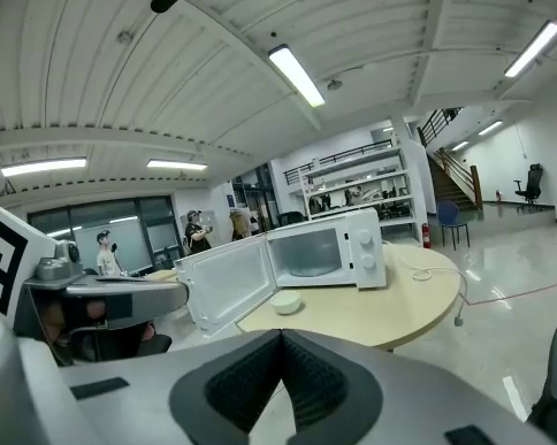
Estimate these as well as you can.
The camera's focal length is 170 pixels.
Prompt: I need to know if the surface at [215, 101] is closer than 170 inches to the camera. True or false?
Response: true

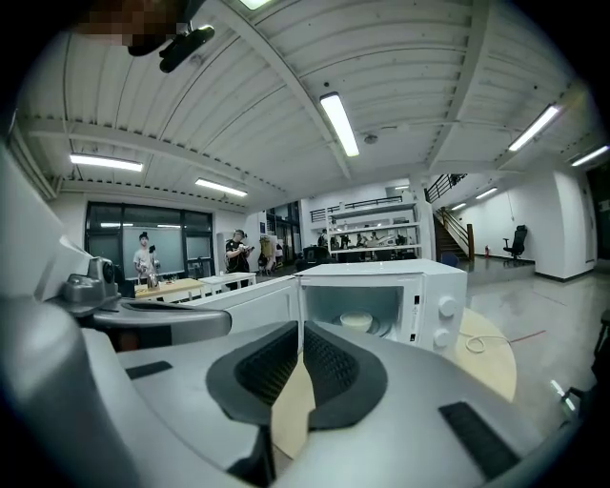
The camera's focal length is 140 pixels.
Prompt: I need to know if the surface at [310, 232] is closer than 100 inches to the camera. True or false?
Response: false

